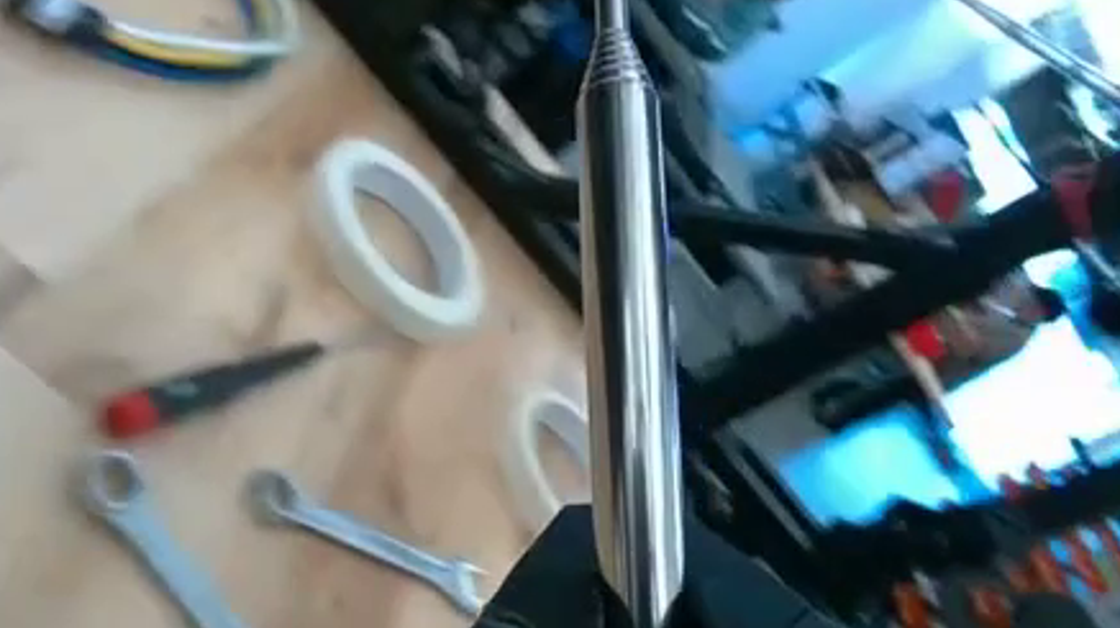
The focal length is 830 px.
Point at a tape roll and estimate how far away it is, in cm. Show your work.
Pixel: (431, 316)
Opposite edges: (319, 167), (475, 322)
Size in the image = √((475 − 319)² + (322 − 167)²) = 220 px
Real size ≈ 11.2 cm
Depth = focal length × real size ÷ size in the image = 830 × 11.2 ÷ 220 = 42.3 cm
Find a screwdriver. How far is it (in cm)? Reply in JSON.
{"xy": [147, 408], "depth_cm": 26.2}
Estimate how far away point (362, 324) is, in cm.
39.5
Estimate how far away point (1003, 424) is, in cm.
356.9
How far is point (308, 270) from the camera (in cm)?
38.1
